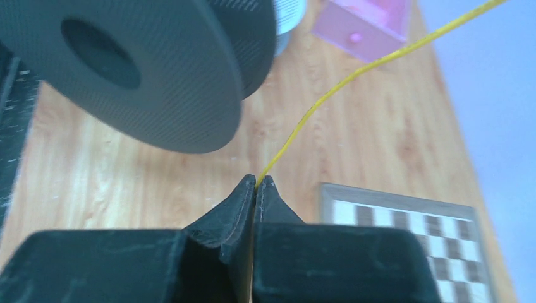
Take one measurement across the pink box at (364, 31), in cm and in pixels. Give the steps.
Actual size ≈ 16.4 cm
Edges: (313, 31), (406, 31)
Size in the image = 406 − 313 = 93 px
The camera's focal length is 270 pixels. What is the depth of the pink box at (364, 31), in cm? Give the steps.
Distance from the camera = focal length × actual size ÷ size in the image = 270 × 16.4 ÷ 93 = 47.6 cm
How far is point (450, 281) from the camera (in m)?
0.380
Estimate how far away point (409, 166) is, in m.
0.464
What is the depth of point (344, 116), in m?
0.457
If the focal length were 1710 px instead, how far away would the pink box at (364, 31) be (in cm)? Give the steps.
Distance from the camera = focal length × actual size ÷ size in the image = 1710 × 16.4 ÷ 93 = 301.5 cm
